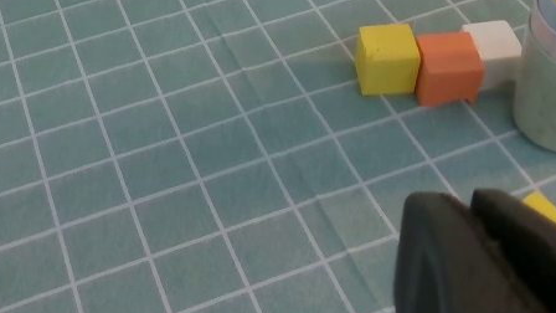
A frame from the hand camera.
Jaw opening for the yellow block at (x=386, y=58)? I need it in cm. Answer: About 4.2 cm across.
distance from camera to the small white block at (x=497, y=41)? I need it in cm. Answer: It's about 52.5 cm away.
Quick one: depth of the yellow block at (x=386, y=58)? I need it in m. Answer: Close to 0.512 m.
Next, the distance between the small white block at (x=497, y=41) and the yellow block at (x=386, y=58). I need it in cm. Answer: About 8.1 cm apart.
